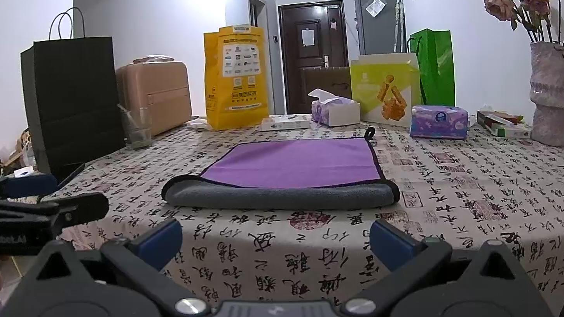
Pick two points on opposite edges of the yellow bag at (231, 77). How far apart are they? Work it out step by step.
Actual size: about 19.4 cm
Endpoints: (204, 79), (265, 75)
Apparent size = sqrt((265 - 204)^2 + (79 - 75)^2) = 61 px
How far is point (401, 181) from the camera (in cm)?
38.5
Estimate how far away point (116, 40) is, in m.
3.35
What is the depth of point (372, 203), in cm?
31.3
